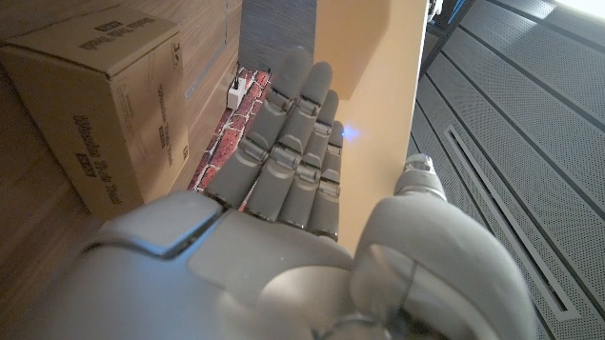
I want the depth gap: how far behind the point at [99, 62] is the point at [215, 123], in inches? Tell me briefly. Looks like 25.3 inches.
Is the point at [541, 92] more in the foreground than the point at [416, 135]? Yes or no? yes
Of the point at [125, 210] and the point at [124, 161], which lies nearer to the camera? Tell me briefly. The point at [124, 161], I think.
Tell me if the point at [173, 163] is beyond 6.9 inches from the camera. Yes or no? yes
